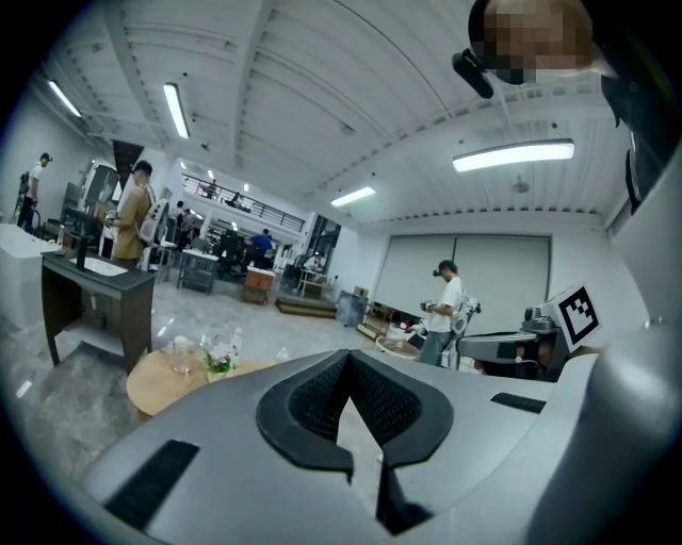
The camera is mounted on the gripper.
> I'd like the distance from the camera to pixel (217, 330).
1.69 metres
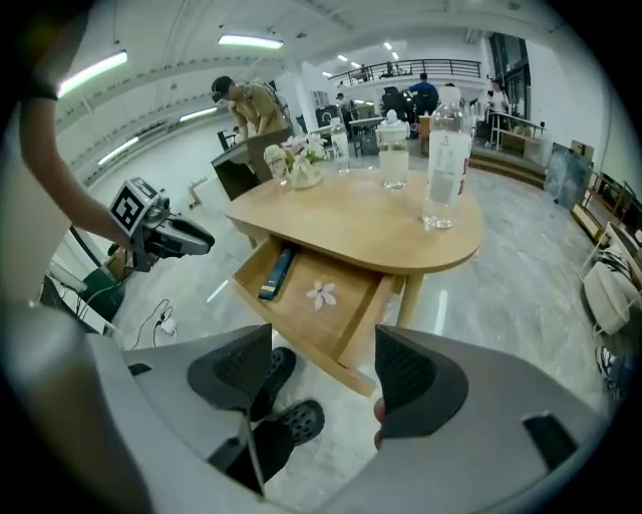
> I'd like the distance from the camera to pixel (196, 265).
1.22 metres
